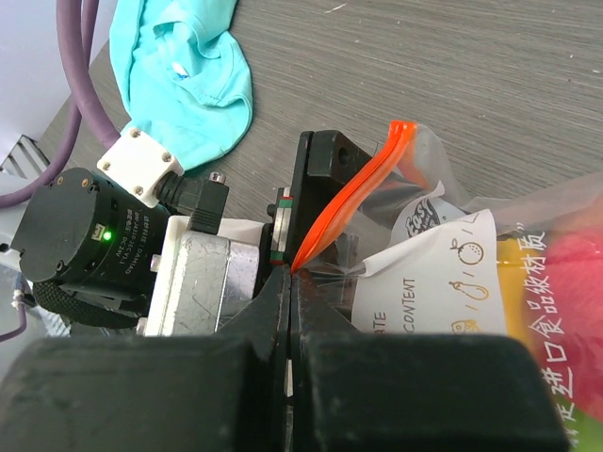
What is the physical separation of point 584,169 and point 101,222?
29.2 centimetres

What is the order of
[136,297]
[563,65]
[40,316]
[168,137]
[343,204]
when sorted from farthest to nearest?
[40,316] → [168,137] → [563,65] → [136,297] → [343,204]

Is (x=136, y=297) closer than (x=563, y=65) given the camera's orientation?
Yes

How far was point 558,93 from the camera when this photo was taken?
0.878 ft

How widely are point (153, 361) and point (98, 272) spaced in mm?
150

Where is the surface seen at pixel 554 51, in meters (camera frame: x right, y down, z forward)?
(0.196, -0.136, 0.278)

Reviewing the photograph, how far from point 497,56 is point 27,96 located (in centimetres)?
74.3

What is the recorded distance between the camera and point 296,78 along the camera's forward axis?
396mm

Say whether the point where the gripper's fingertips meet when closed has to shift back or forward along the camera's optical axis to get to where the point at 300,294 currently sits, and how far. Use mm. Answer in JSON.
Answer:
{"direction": "back", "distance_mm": 40}

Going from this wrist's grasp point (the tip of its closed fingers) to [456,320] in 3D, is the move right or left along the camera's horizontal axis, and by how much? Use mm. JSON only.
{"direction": "right", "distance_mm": 60}

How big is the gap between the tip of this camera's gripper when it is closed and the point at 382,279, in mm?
36

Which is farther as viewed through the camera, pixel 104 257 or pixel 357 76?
pixel 357 76

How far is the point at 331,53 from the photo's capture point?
1.261ft

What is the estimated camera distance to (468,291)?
138mm

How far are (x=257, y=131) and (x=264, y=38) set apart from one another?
132mm

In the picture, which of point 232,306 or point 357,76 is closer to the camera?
point 232,306

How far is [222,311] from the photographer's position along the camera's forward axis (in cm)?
10.8

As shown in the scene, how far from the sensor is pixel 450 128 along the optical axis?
0.298 m

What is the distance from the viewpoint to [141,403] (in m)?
0.031

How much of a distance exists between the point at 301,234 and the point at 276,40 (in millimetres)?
357

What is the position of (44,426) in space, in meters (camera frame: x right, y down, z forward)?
(-0.021, 0.016, 0.030)

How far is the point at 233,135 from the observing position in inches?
15.92

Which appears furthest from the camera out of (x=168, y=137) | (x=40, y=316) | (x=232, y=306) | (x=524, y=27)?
(x=40, y=316)

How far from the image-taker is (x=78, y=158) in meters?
0.562

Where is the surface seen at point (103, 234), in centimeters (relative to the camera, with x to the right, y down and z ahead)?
(-8.2, 0.2, 15.7)

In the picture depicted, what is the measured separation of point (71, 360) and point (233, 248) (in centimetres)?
7.9

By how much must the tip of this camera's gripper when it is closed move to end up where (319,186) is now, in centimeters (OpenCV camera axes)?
(1.3, -3.7, 1.4)
